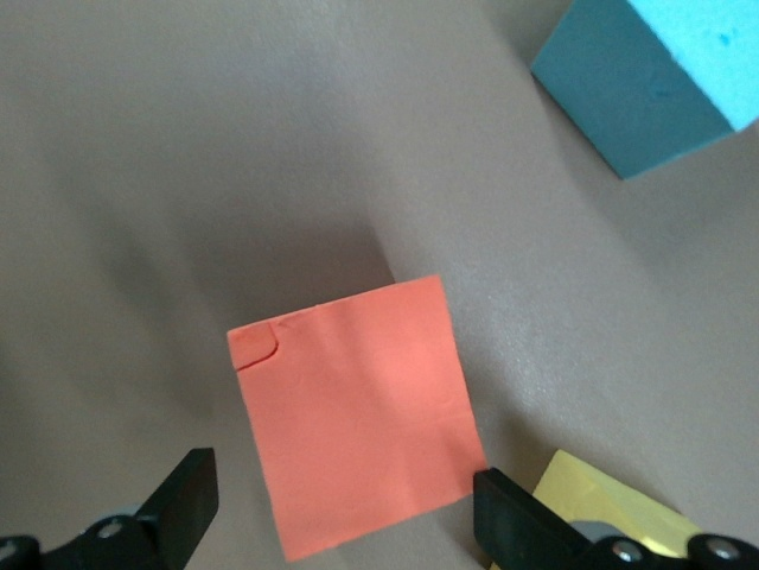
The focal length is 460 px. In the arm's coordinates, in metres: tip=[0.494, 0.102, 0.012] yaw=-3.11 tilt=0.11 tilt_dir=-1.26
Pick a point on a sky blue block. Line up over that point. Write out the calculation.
Sky blue block: at (655, 77)
Going straight down, the gripper lands at: (351, 454)
Error right in the image ≈ 0.092 m
Error up in the image ≈ 0.118 m
Image right, in the arm's axes = (cos(yaw), sin(yaw)) = (cos(-3.11), sin(-3.11)) = (-1.000, -0.032)
Image up, in the arm's axes = (-sin(yaw), cos(yaw)) = (0.032, -1.000)
Move = error right × image right + error up × image up = 0.092 × (-1.000, -0.032) + 0.118 × (0.032, -1.000) = (-0.088, -0.121) m
New position = tip + move = (0.494, 0.102) + (-0.088, -0.121) = (0.406, -0.019) m
Distance to move = √((-0.088)² + (-0.121)²) = 0.150 m
Lined up already (within 0.02 m)? 0.150 ≥ 0.02, so no
